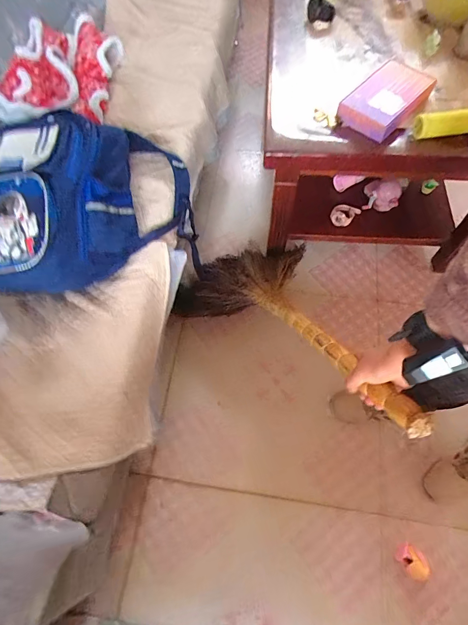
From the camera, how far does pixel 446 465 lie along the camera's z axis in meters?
0.86

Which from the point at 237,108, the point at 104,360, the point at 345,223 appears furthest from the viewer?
the point at 237,108

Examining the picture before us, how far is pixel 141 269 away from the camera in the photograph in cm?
77.2

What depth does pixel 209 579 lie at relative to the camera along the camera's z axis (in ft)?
2.67

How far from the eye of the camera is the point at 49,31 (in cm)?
99.6

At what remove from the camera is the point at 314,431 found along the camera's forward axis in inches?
37.16

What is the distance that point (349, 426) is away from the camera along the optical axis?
92.7cm

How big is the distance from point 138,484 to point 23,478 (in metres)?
0.34

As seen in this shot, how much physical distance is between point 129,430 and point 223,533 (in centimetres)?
39.0

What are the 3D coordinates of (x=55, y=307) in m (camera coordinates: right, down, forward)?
(-0.375, -0.011, 0.740)

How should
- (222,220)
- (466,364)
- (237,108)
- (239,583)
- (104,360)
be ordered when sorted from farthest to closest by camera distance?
(237,108)
(222,220)
(239,583)
(104,360)
(466,364)

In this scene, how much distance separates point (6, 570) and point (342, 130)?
2.981ft

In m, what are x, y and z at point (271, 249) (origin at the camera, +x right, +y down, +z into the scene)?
(0.111, -0.186, 1.035)

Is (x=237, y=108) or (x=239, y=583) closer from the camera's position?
(x=239, y=583)

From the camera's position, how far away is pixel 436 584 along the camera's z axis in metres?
0.78

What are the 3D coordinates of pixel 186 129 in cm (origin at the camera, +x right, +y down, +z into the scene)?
(-12.7, -48.5, 93.2)

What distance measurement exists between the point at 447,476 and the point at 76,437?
33.28 inches

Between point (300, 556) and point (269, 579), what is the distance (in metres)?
0.09

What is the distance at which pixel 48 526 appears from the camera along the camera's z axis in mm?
564

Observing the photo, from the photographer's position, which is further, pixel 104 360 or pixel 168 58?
pixel 168 58

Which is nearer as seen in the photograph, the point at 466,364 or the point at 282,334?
the point at 466,364

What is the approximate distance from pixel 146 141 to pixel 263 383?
0.71 metres

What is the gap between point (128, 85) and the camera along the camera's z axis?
1031mm
